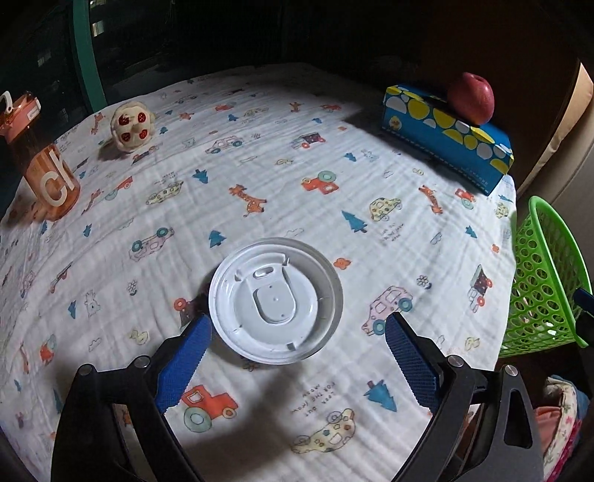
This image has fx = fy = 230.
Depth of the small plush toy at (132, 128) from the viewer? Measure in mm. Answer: 241 mm
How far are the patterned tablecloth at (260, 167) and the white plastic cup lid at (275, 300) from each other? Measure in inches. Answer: 6.5 in
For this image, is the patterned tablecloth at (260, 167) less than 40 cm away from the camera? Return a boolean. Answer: true
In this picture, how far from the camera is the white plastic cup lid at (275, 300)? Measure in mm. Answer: 173 mm
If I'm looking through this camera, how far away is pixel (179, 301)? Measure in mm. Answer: 167 mm
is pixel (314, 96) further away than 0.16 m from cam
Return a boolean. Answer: true
